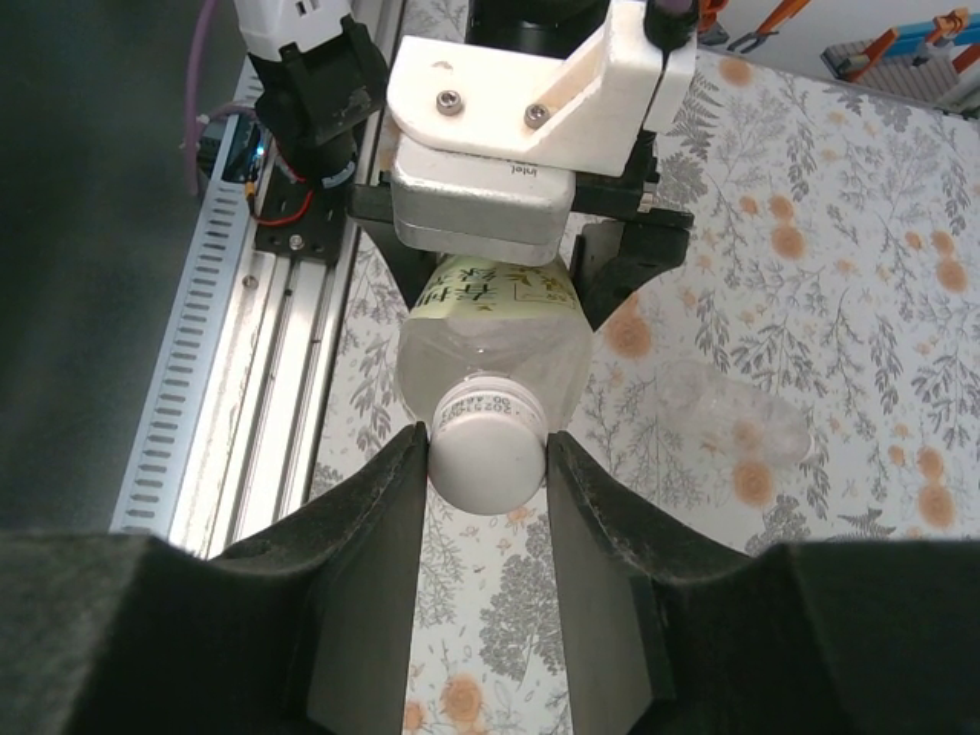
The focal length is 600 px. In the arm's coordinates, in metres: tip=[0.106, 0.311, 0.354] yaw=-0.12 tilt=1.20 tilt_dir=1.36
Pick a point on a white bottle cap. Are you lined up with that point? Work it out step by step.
White bottle cap: at (487, 455)
Where the gripper would land if it went straight down: (485, 442)
Offset right in the picture: about -0.001 m
Offset up in the picture: about -0.003 m
Picture right, in the arm's axes = (cos(yaw), sin(yaw)) = (cos(-0.12), sin(-0.12)) = (0.993, -0.120)
Picture up, in the arm's axes = (-sin(yaw), cos(yaw)) = (0.120, 0.993)
Move = offset right * picture right + offset up * picture up = -0.001 * (0.993, -0.120) + (-0.003) * (0.120, 0.993) = (-0.001, -0.003) m
New position = tip + move = (0.106, 0.311) + (-0.001, -0.003) = (0.105, 0.308) m
Distance to move = sqrt((-0.001)^2 + (-0.003)^2) = 0.003 m
Lined up (within 0.02 m)? 0.003 < 0.02, so yes
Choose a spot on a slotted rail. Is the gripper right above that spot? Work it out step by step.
Slotted rail: at (187, 362)
Where the gripper would land if it went straight down: (485, 442)
Offset right in the picture: about -0.170 m
Offset up in the picture: about 0.124 m
Picture right, in the arm's axes = (cos(yaw), sin(yaw)) = (cos(-0.12), sin(-0.12)) = (0.993, -0.120)
Picture up, in the arm's axes = (-sin(yaw), cos(yaw)) = (0.120, 0.993)
Move = offset right * picture right + offset up * picture up = -0.170 * (0.993, -0.120) + 0.124 * (0.120, 0.993) = (-0.154, 0.144) m
New position = tip + move = (0.106, 0.311) + (-0.154, 0.144) = (-0.048, 0.455) m
Distance to move = sqrt((-0.154)^2 + 0.144^2) = 0.211 m
Lined up (within 0.02 m)? 0.211 >= 0.02, so no
